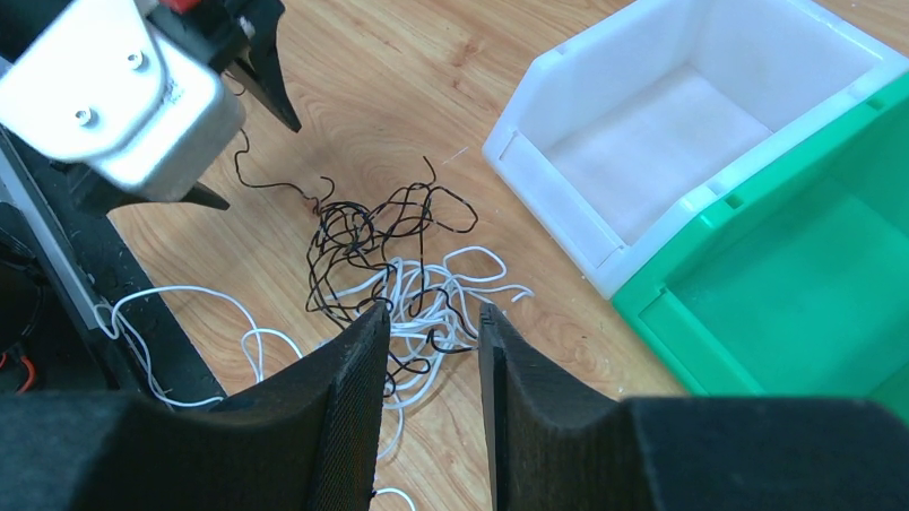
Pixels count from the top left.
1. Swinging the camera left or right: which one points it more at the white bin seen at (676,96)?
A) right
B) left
A
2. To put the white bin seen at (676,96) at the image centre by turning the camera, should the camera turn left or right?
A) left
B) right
B
